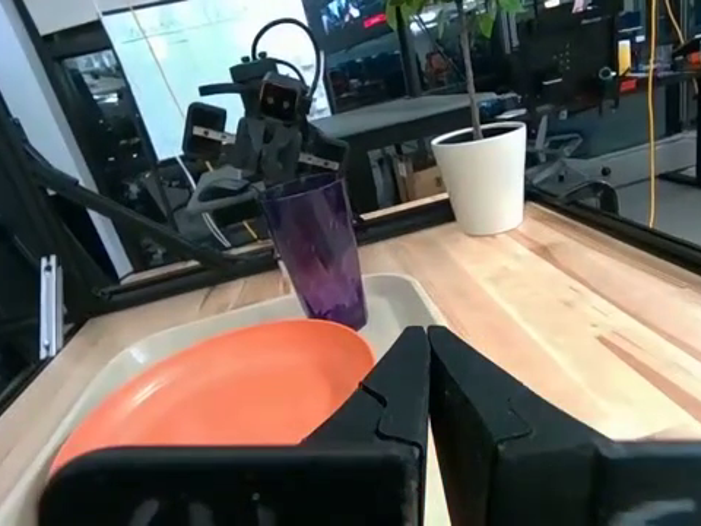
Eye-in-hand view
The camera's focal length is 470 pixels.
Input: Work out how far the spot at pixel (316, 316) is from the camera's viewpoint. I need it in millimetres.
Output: about 509 mm
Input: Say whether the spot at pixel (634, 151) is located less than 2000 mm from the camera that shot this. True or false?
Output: false
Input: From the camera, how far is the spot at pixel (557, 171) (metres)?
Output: about 3.861 m
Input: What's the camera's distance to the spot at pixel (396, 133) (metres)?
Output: about 1.132 m
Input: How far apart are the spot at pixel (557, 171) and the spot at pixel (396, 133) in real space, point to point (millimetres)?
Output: about 3213 mm
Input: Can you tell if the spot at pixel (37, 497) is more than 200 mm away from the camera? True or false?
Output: true
